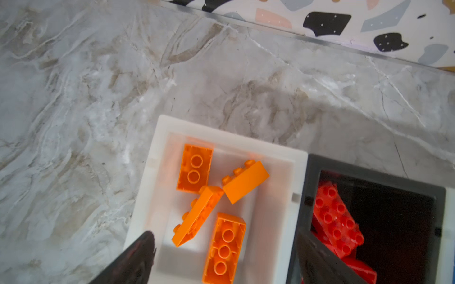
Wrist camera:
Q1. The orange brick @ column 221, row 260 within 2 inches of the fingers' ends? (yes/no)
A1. no

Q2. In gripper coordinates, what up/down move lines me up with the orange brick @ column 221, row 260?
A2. down 3.1 inches

